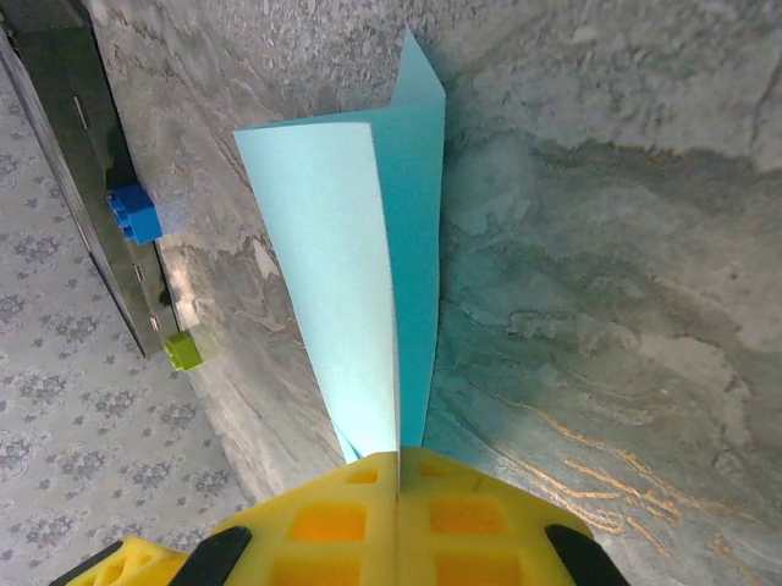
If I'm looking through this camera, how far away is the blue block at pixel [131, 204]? ~34.9 cm
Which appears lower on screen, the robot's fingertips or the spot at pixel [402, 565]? The spot at pixel [402, 565]
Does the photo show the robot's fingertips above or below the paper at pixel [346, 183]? Below
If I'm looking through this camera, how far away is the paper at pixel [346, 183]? ~9.9 cm
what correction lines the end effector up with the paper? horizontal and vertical Left by 1.1 cm, then up by 5.0 cm
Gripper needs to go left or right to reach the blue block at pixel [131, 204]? Left
